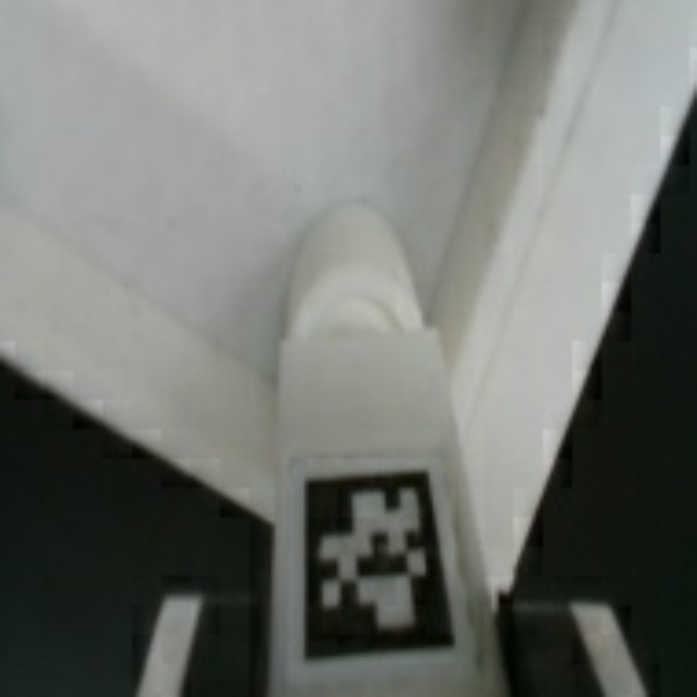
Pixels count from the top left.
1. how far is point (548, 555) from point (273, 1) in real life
11.7 cm
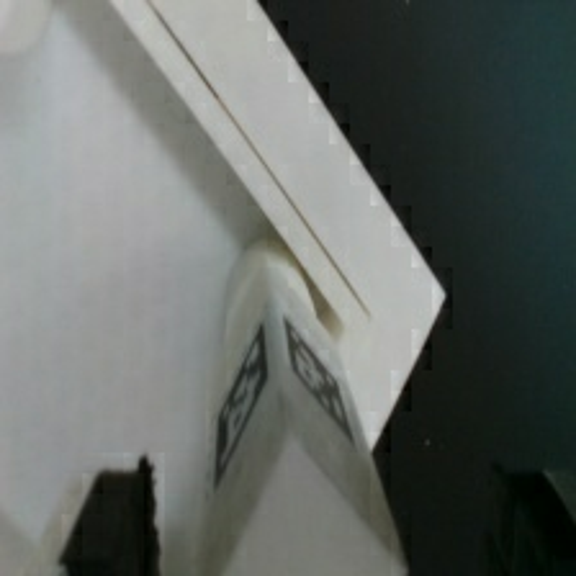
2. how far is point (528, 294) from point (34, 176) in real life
21.0 cm
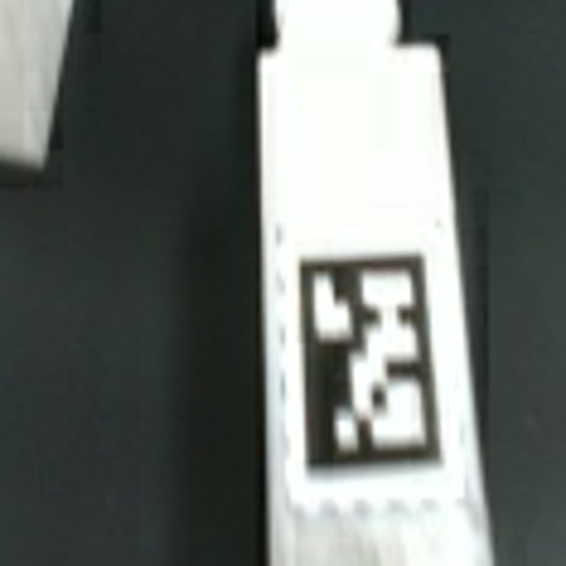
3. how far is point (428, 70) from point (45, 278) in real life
7.8 cm
